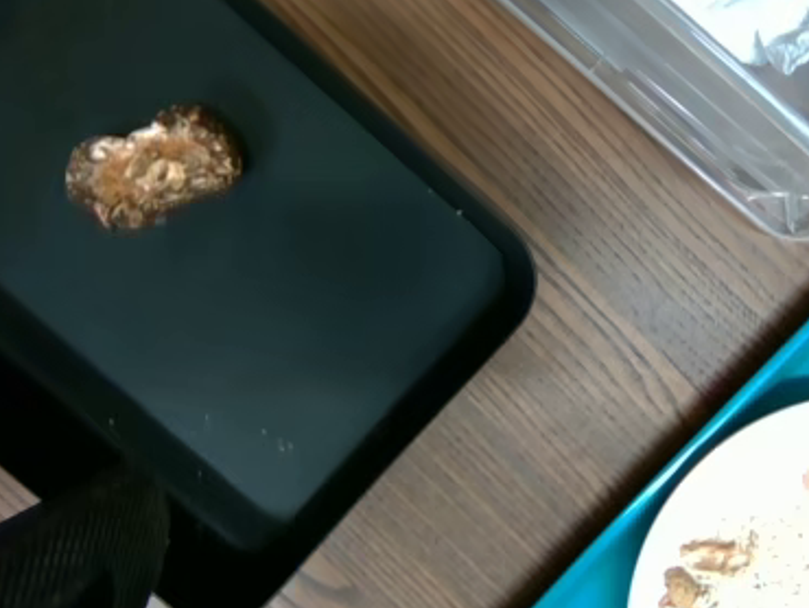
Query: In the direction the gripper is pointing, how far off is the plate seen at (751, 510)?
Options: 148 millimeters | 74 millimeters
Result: 148 millimeters
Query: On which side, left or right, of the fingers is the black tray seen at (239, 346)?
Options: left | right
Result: left
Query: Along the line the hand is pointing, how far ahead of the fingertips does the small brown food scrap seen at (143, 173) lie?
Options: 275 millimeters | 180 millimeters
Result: 180 millimeters
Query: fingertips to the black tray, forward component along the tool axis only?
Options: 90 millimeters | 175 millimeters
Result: 175 millimeters
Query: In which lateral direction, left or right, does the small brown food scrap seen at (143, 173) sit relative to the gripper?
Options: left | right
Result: left
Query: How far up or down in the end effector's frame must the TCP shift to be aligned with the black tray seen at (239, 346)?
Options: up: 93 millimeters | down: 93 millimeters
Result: down: 93 millimeters
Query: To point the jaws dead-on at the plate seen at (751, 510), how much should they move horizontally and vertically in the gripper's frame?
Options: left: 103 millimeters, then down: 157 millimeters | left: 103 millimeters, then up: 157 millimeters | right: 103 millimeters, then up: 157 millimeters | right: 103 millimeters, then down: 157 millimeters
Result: right: 103 millimeters, then down: 157 millimeters
